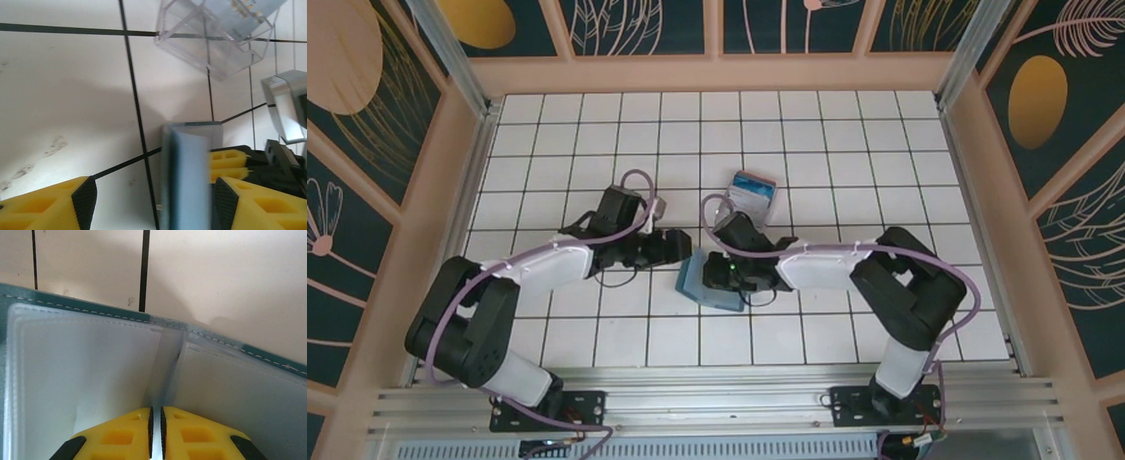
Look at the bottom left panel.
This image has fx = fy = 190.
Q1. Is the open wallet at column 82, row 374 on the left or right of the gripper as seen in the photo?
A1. left

